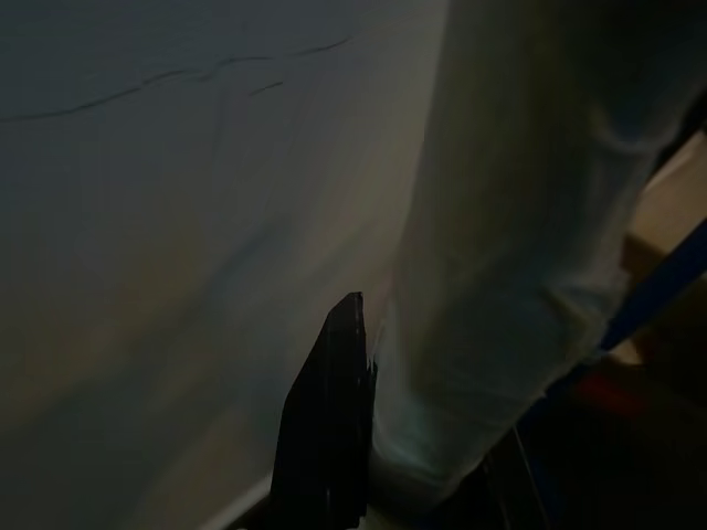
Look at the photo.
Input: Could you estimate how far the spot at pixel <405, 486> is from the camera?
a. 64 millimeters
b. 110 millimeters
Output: a. 64 millimeters
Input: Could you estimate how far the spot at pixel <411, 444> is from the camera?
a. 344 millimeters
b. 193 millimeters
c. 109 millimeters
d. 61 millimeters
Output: d. 61 millimeters
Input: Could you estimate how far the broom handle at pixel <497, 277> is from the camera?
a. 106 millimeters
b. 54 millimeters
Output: b. 54 millimeters
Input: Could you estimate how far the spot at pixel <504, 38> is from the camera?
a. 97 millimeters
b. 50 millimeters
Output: b. 50 millimeters
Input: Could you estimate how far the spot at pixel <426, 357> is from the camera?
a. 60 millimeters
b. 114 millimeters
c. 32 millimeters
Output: a. 60 millimeters
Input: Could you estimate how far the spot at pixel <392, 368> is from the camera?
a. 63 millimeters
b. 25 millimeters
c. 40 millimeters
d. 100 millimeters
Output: a. 63 millimeters
